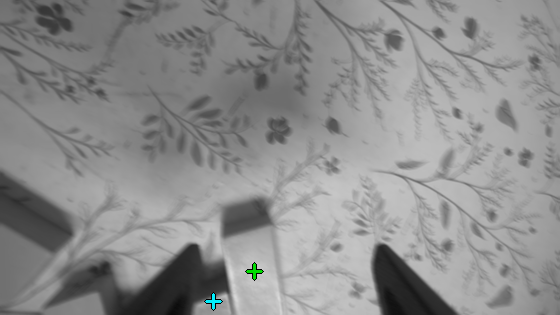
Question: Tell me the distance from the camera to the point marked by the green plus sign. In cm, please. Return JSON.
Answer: {"result_cm": 13.2}

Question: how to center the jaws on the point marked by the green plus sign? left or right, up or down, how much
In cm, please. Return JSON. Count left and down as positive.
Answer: {"left_cm": 1.9, "down_cm": 4.2}

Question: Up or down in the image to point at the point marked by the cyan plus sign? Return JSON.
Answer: {"result": "down"}

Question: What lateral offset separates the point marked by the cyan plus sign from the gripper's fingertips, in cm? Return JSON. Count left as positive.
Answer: {"left_cm": 4.2}

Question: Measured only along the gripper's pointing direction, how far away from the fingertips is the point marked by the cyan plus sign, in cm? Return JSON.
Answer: {"result_cm": 0.9}

